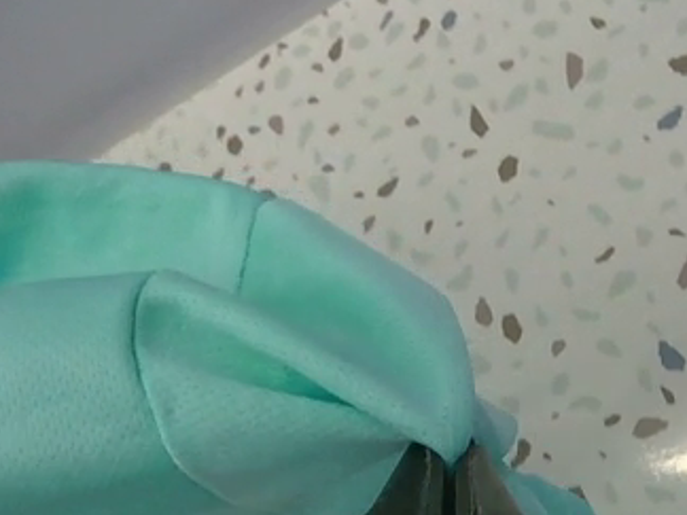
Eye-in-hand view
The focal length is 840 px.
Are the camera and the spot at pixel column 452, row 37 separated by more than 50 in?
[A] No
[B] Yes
[A]
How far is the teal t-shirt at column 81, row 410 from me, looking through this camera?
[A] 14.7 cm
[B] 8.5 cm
[A]
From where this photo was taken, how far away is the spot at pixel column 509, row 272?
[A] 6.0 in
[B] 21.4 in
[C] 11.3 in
[B]
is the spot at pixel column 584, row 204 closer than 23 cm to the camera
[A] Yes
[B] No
[B]
